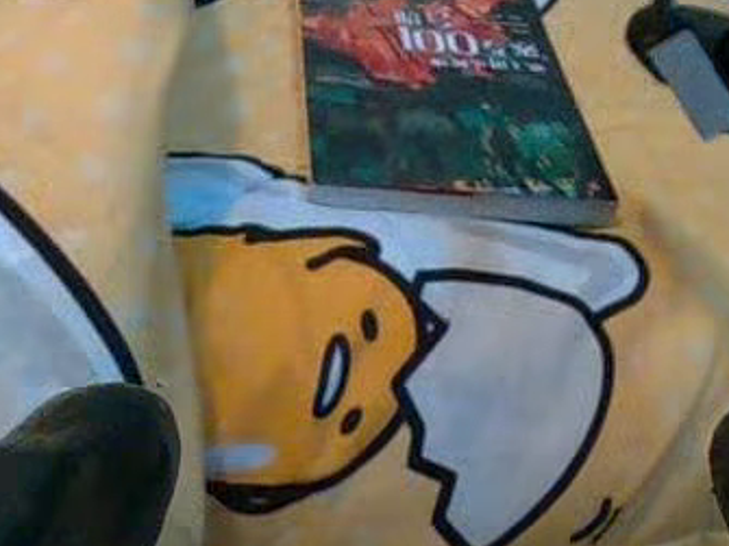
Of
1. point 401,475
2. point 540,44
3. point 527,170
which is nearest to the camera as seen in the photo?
point 401,475

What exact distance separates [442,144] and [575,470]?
0.161 metres

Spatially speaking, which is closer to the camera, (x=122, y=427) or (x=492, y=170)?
(x=122, y=427)

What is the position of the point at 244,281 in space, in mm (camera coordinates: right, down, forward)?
(-46, 4, 346)

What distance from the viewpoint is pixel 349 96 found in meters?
0.437

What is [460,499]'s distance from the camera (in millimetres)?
341

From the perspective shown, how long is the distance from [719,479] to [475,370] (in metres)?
0.248

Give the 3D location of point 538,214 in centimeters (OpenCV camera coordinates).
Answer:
(7.8, -2.6, 39.8)

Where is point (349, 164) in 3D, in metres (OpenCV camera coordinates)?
(-0.007, -0.047, 0.396)

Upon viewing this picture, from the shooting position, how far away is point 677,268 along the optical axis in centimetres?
39.9

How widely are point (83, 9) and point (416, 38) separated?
0.195 metres

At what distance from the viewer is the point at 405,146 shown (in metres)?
0.412

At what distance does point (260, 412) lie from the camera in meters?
0.327

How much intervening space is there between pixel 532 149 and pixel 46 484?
14.68 inches

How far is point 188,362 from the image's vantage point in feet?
1.014

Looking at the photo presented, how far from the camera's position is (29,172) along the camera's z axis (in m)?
0.299

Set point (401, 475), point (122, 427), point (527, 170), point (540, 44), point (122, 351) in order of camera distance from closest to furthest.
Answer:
point (122, 427) → point (122, 351) → point (401, 475) → point (527, 170) → point (540, 44)

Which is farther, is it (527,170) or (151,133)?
(527,170)

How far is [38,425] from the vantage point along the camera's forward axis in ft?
0.282

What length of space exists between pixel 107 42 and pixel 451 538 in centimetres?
22.9

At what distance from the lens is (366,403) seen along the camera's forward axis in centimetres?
33.9

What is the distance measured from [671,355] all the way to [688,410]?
0.94 inches

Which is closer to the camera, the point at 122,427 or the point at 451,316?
the point at 122,427
